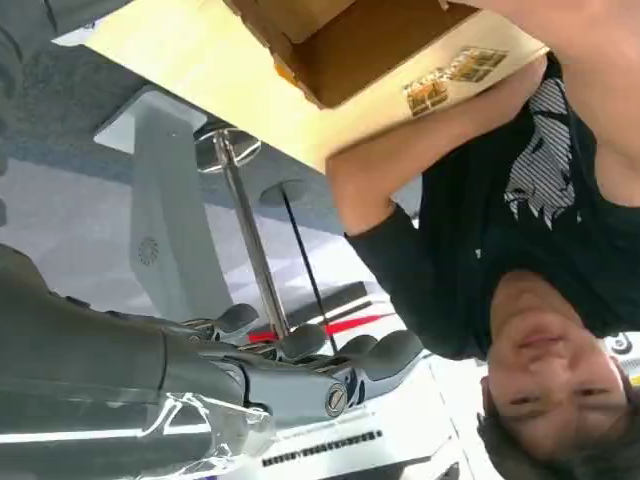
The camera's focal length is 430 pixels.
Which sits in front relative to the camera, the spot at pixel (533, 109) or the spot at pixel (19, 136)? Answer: the spot at pixel (533, 109)
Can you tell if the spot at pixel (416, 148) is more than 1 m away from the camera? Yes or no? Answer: no
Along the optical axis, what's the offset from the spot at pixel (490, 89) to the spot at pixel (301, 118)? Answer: -0.099 m
